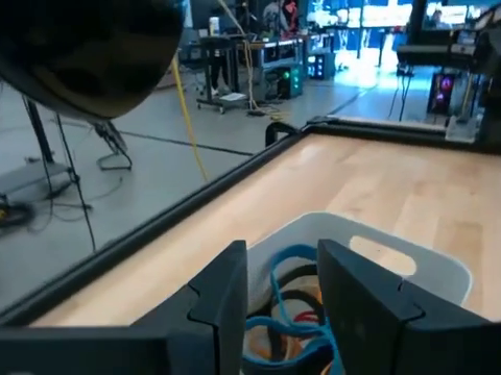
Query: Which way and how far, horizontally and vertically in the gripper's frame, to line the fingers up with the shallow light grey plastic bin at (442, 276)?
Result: Right 0.129 m / down 0.086 m
